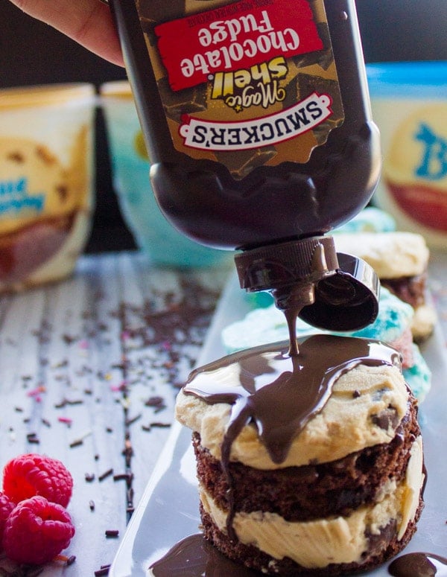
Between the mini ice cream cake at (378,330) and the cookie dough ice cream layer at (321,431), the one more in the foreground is the cookie dough ice cream layer.
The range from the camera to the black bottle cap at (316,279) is thirty-six centimetres.
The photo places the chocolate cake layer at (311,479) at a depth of thirty-four centimetres.
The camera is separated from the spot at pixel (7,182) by sixty-one centimetres.
